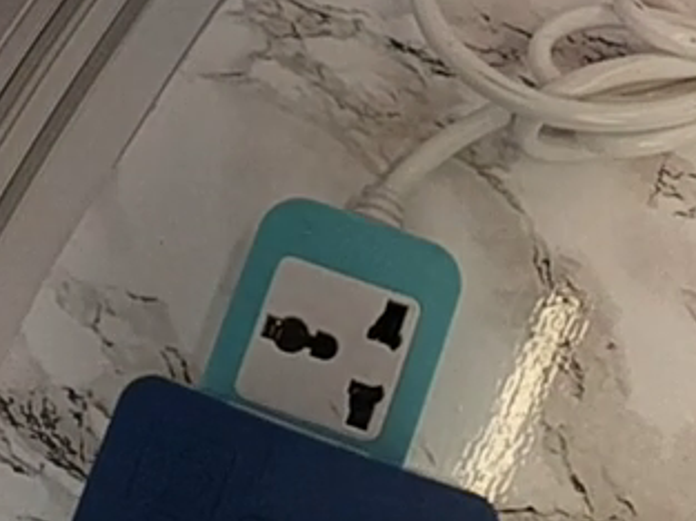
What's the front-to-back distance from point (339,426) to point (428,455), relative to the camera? approx. 0.028m
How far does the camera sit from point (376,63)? approx. 0.213m
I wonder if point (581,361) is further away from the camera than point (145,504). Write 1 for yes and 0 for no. 1
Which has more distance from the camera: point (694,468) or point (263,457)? point (694,468)
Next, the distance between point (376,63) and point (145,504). approx. 0.148m
